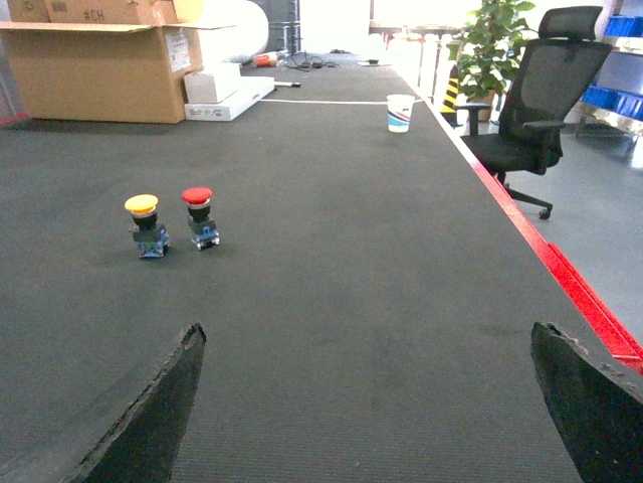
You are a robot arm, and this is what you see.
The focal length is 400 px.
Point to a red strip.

x=583, y=303

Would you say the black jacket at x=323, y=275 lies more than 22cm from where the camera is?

No black jacket visible

